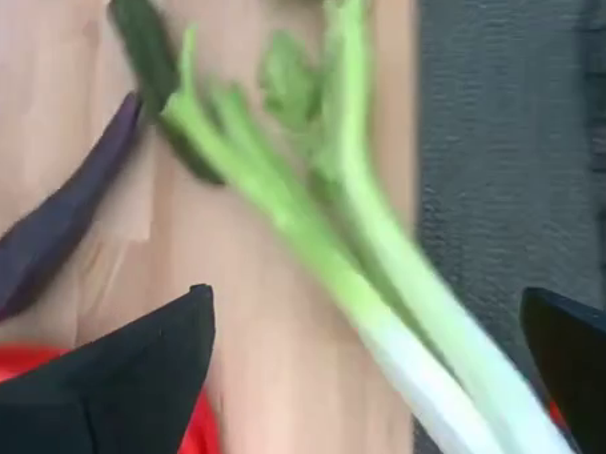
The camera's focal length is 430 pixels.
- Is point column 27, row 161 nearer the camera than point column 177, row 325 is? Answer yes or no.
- No.
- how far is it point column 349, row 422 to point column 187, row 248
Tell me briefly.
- About 6 in, straight-line.
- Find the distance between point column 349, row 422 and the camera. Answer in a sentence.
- I'd estimate 10 in.
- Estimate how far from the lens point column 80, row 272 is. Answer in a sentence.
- I'd say 11 in.
